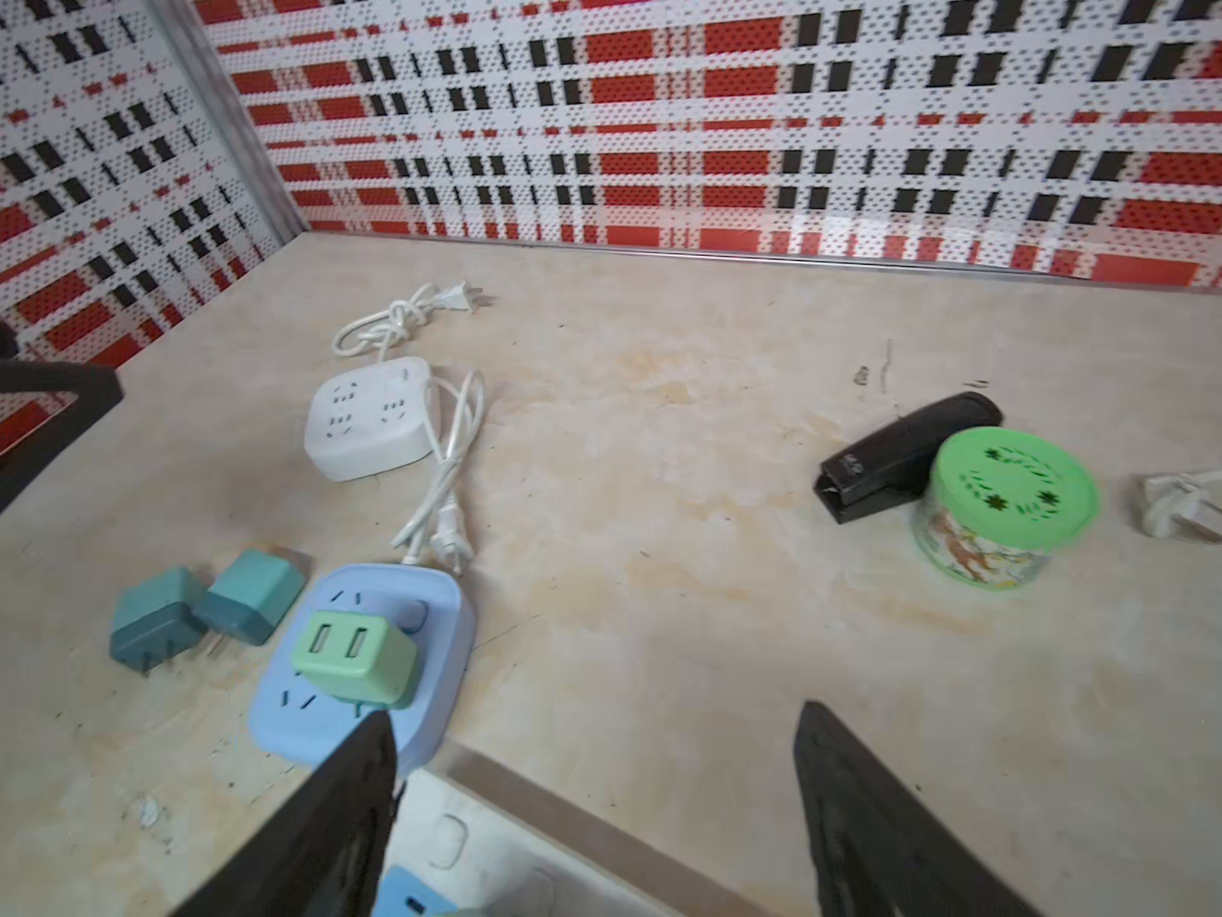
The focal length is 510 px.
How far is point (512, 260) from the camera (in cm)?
59.7
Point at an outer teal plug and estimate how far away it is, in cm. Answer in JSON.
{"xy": [156, 620], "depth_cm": 30.6}
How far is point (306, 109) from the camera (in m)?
0.646
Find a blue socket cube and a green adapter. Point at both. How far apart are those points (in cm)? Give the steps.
Blue socket cube: at (441, 675), depth ≈ 26.1 cm
Green adapter: at (355, 656), depth ≈ 22.2 cm
Difference in the image plane ≈ 3.5 cm
Depth difference = 26.1 - 22.2 = 3.9 cm
Distance = √(difference in the image plane² + depth difference²) = √(3.5² + 3.9²) = 5.2 cm
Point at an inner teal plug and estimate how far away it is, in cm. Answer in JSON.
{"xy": [252, 594], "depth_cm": 30.9}
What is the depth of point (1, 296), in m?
0.519
